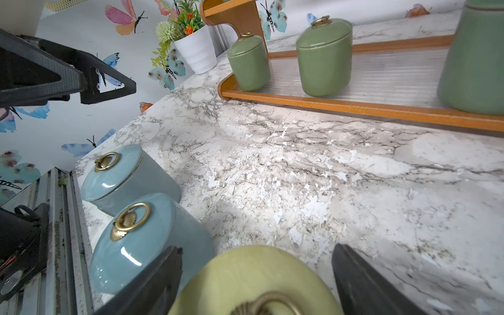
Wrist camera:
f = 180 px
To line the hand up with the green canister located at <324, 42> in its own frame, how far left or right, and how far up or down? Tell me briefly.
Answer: The gripper should go 8.3 centimetres right and 10.9 centimetres up.
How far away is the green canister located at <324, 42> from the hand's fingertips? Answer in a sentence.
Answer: Measured at the fingertips, my distance to the green canister located at <324, 42> is 24.0 centimetres.
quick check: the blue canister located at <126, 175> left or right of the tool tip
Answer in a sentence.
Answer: For alignment with the blue canister located at <126, 175>, the direction of travel is left.
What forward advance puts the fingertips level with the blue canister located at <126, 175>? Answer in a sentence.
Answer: Projected onto the approach axis, the distance from the fingertips to the blue canister located at <126, 175> comes to 10.2 centimetres.
